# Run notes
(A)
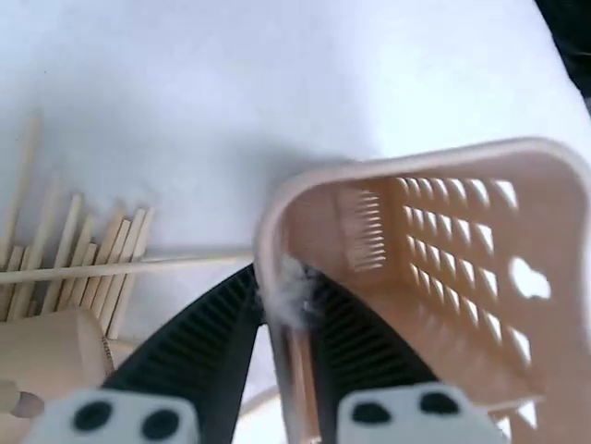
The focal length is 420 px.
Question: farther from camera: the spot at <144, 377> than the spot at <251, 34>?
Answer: No

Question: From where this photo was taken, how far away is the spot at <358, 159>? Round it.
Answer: 26cm

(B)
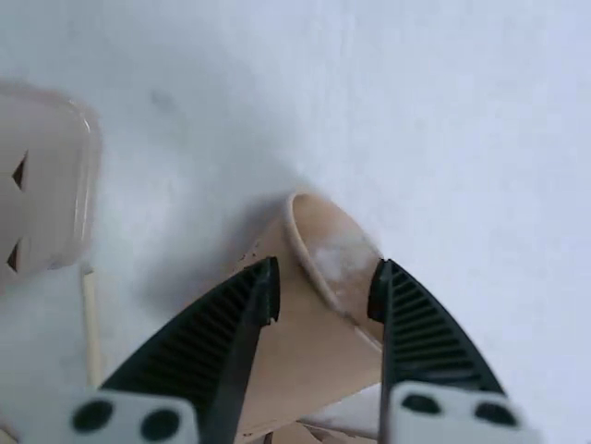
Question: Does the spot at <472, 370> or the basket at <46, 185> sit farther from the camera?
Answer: The basket at <46, 185>

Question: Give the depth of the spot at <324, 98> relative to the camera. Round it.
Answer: 17cm

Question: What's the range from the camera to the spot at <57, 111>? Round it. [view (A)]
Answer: 21cm

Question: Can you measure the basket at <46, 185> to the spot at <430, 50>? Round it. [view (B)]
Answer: 15cm

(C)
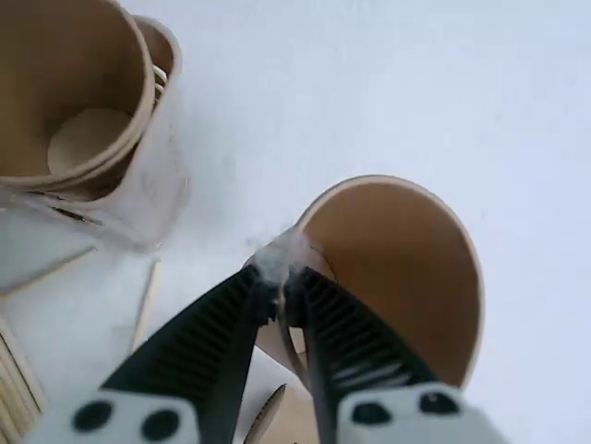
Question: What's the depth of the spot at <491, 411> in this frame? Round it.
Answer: 34cm

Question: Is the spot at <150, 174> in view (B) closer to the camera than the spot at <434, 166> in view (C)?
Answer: Yes

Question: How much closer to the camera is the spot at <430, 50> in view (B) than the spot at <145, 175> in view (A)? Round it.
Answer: 6cm

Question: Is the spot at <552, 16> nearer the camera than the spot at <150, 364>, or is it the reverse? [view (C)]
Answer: The spot at <150, 364>

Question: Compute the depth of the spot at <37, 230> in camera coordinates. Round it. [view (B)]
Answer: 14cm

